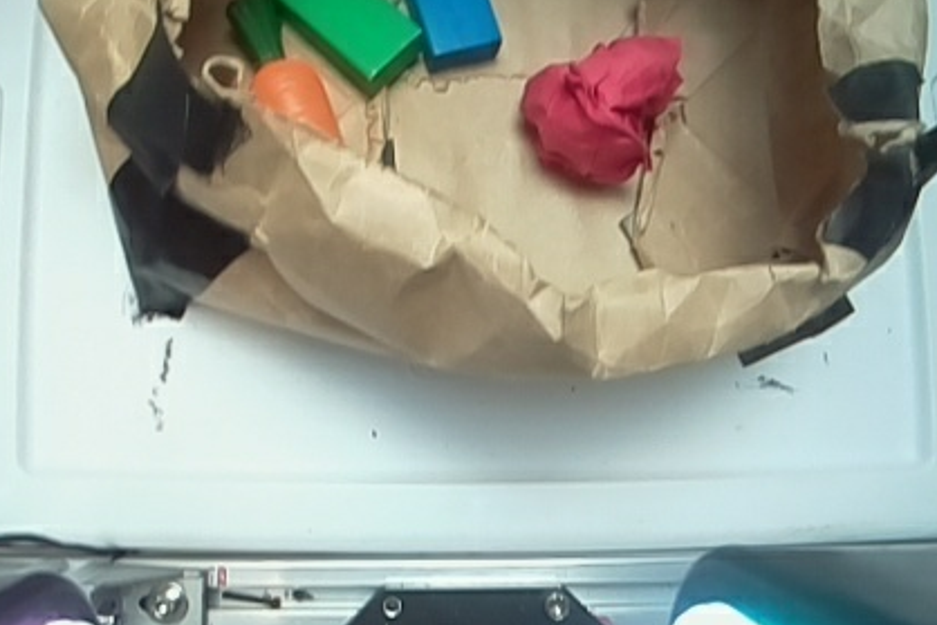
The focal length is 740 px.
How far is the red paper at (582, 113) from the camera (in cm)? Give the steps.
Actual size ≈ 5.3 cm
Opposite edges: (521, 113), (662, 113)
Size in the image = 662 - 521 = 141 px
Distance from the camera = focal length · actual size / size in the image = 740 · 5.3 / 141 = 27.8 cm
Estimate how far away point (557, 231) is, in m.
0.298
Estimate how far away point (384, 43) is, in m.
0.292
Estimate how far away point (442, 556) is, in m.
0.295
